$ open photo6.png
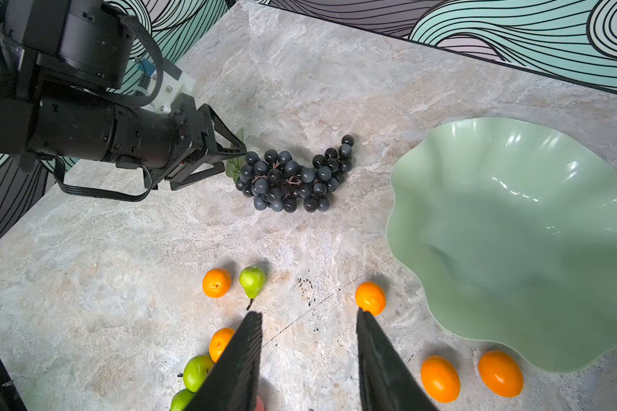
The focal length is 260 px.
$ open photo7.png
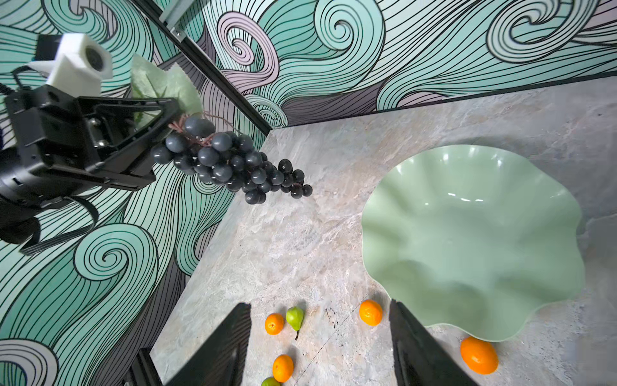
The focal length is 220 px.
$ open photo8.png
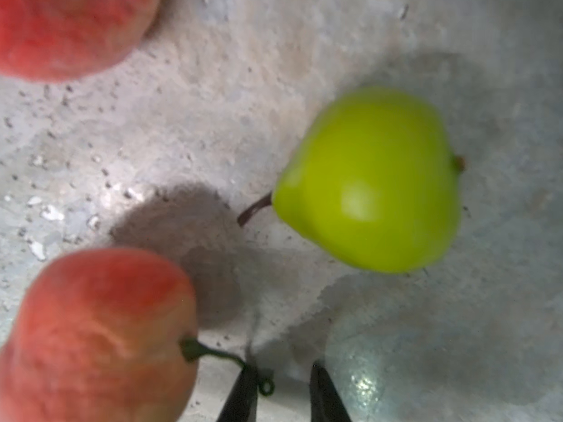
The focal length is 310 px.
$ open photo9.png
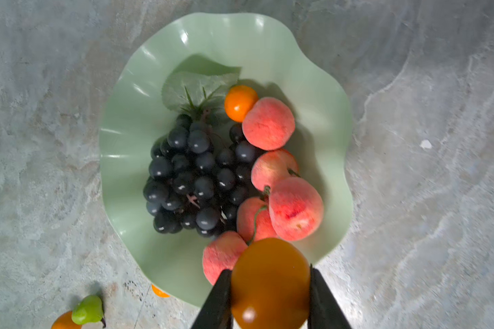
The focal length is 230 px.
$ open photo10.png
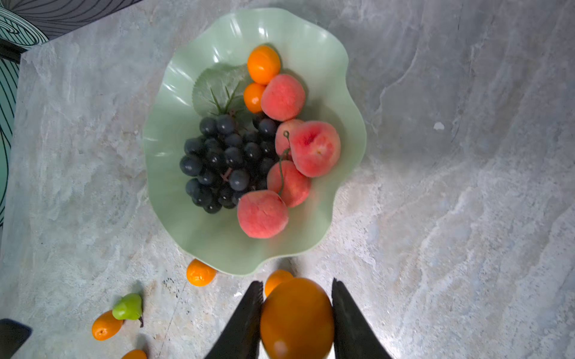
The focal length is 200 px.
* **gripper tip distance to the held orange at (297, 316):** 18 mm.
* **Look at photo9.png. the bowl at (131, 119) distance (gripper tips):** 194 mm.
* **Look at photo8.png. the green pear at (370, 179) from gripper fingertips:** 74 mm.
